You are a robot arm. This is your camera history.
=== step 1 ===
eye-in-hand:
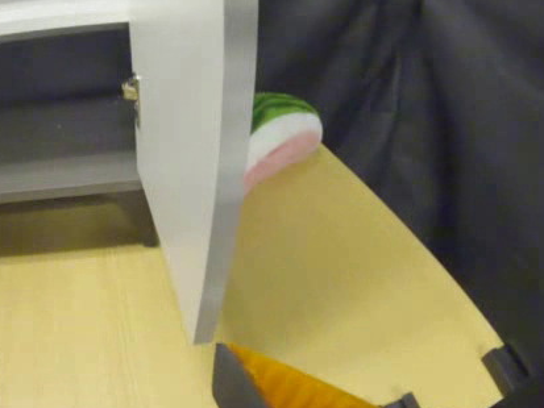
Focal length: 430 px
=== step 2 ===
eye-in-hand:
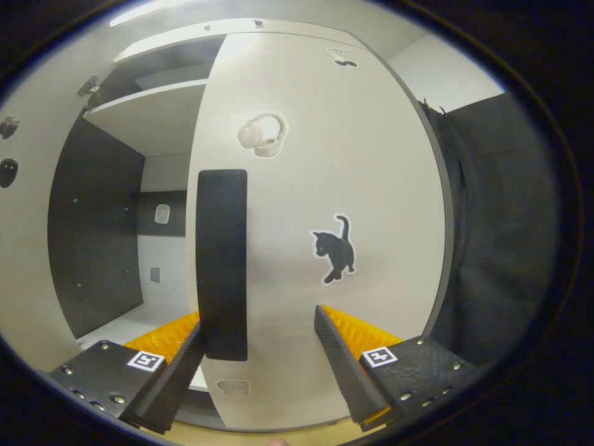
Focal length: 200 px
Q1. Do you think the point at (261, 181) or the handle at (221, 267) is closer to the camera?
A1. The handle at (221, 267) sits closer.

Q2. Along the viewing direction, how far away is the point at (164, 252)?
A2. 15.2in, roughly.

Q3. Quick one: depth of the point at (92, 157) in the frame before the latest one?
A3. The camera is 18.8in from the point at (92, 157) in the frame before the latest one.

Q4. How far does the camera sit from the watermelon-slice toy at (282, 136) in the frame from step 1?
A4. The watermelon-slice toy at (282, 136) in the frame from step 1 sits about 23.8in away.

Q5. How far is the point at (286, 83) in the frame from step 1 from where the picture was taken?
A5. About 34.6in from the camera.

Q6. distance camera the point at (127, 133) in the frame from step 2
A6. Estimated at 9.7in.

